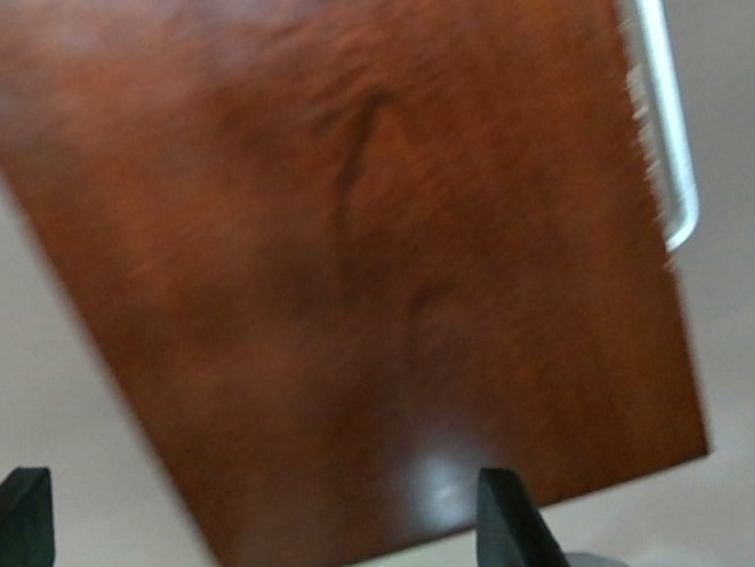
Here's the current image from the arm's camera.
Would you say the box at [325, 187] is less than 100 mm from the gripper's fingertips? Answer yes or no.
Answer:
No.
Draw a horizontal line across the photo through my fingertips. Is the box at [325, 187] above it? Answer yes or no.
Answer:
Yes.
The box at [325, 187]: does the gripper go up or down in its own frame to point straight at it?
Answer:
Up.
